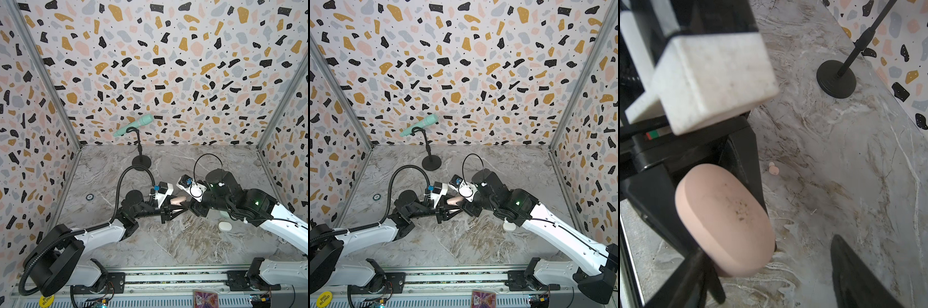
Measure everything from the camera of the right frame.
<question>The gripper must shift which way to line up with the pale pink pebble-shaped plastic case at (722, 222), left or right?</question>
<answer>Left</answer>
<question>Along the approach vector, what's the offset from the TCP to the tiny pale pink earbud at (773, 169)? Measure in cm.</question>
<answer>~26.0 centimeters</answer>
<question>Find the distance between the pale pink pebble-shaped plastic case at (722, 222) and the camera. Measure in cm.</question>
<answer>~9.0 centimeters</answer>
